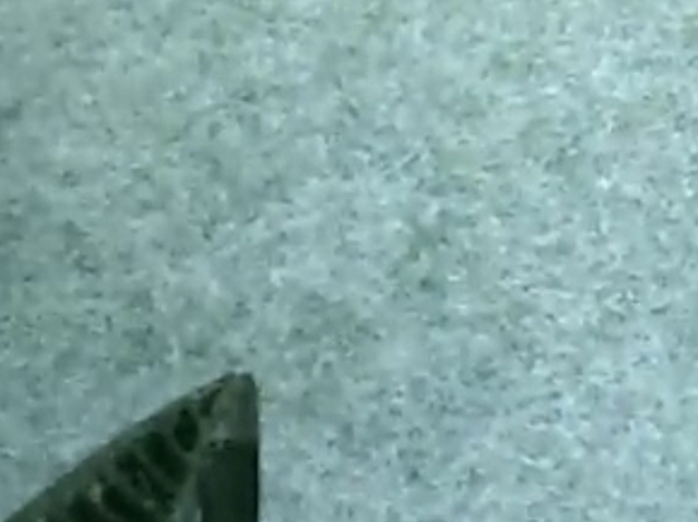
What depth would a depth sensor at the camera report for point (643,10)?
182 mm.

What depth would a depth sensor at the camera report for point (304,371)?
162 mm.

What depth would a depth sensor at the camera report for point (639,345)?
168 mm.

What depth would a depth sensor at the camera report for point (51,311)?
160 mm.

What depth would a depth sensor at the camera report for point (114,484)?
109 mm.

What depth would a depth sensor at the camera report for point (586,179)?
174 mm.

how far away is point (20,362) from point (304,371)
41 mm.

